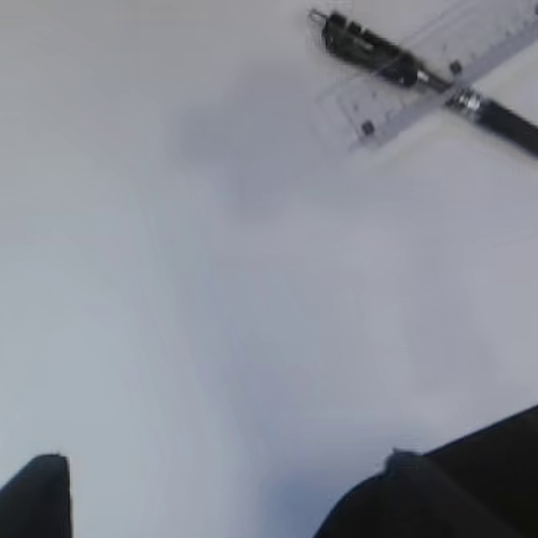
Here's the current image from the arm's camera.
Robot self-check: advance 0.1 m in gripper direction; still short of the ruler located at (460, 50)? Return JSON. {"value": true}
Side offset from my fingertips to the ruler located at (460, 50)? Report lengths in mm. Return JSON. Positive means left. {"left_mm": -115}
